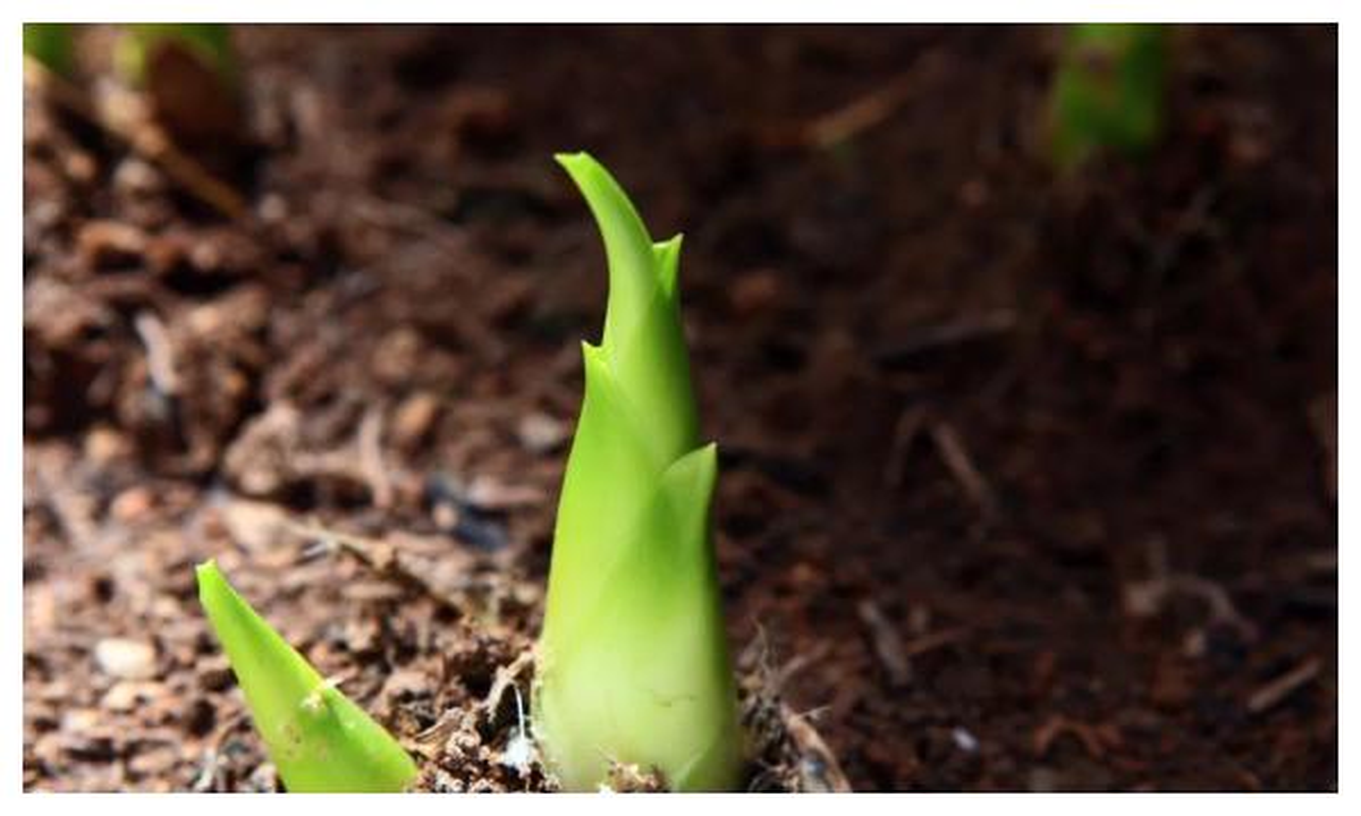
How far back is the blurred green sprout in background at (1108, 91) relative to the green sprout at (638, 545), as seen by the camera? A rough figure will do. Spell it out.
sixteen centimetres

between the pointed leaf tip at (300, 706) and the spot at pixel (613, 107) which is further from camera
the spot at pixel (613, 107)

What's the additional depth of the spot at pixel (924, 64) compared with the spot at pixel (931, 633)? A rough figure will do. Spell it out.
twelve centimetres

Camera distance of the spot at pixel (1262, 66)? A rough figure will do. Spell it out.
fifty-six centimetres

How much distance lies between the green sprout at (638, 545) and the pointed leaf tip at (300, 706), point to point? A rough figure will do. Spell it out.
five centimetres

